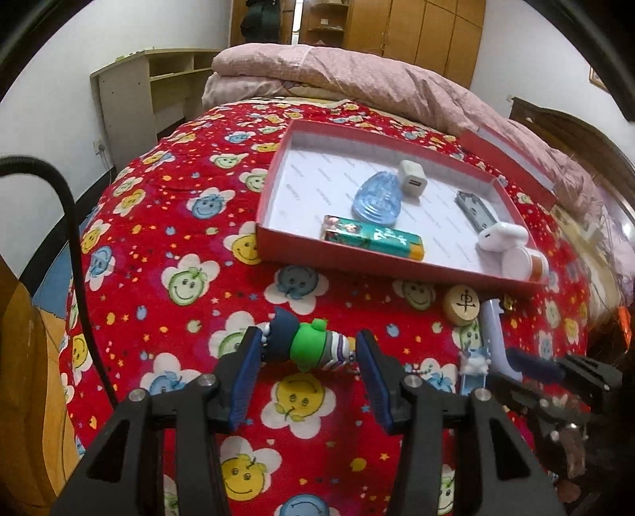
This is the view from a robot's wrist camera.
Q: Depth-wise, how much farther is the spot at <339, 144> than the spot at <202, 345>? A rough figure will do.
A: ~12 cm
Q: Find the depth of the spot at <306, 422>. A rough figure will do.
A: ~11 cm
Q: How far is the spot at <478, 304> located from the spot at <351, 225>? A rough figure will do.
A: ~12 cm
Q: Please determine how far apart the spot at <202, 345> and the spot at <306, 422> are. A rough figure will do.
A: ~7 cm
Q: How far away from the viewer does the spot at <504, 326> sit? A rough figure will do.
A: ~15 cm
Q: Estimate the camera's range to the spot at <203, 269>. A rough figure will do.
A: ~15 cm
